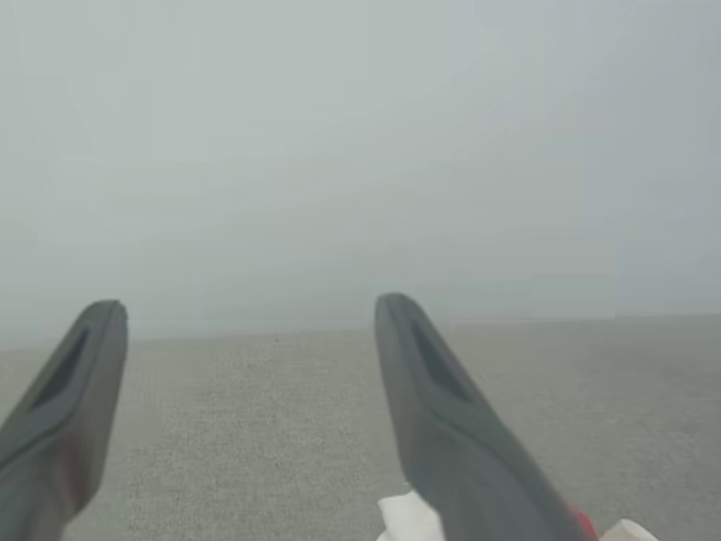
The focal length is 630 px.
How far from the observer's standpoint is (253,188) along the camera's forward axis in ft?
2.11

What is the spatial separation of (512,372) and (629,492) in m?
0.13

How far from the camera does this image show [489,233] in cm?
73.1

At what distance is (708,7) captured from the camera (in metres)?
0.69

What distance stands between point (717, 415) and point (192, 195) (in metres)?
0.48

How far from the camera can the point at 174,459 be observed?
14.21 inches

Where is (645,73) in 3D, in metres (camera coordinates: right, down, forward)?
(0.299, -0.208, 0.702)

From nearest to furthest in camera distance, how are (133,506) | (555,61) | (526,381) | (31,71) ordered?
(133,506)
(526,381)
(31,71)
(555,61)

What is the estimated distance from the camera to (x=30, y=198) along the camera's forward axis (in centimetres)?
59.1

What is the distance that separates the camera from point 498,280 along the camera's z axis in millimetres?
760

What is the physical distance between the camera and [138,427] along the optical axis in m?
0.39

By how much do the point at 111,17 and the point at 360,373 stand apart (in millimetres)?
388

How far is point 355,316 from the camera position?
0.73 metres

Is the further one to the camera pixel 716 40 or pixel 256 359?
pixel 716 40

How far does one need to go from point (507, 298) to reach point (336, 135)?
0.956 ft

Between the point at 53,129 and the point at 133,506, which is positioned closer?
the point at 133,506

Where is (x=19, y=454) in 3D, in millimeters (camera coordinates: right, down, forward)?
(-39, 21, 68)

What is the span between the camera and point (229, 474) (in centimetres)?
35.4

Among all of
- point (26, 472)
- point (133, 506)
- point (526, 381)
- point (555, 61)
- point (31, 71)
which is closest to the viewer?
point (26, 472)

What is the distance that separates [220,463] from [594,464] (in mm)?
221

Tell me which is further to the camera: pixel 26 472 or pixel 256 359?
pixel 256 359

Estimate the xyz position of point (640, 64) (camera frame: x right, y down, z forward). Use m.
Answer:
(0.291, -0.216, 0.696)

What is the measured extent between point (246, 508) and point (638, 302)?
0.64m
